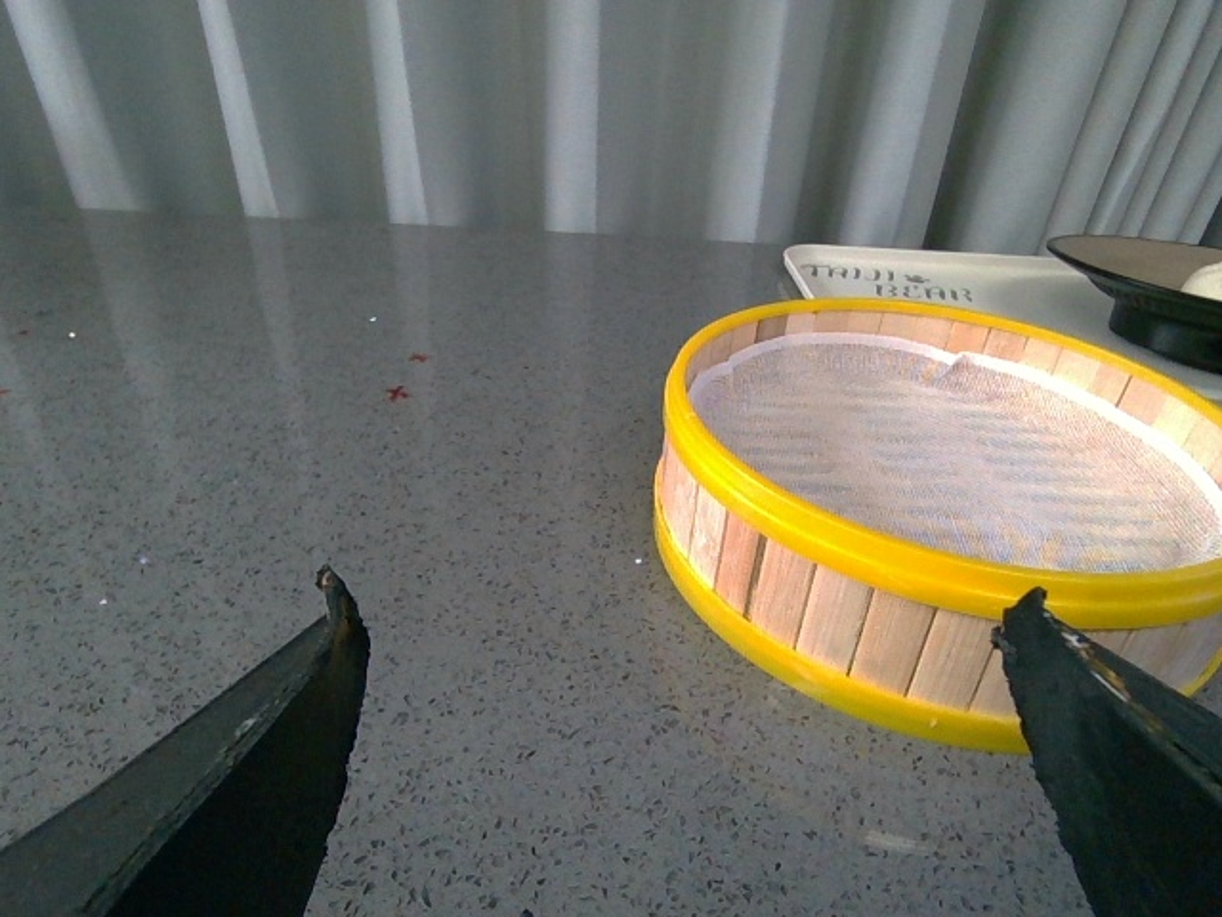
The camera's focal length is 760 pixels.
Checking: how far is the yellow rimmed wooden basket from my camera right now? 0.221 m
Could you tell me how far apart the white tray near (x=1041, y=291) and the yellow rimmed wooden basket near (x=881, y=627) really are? 0.550 m
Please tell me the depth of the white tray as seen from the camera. 0.645 m
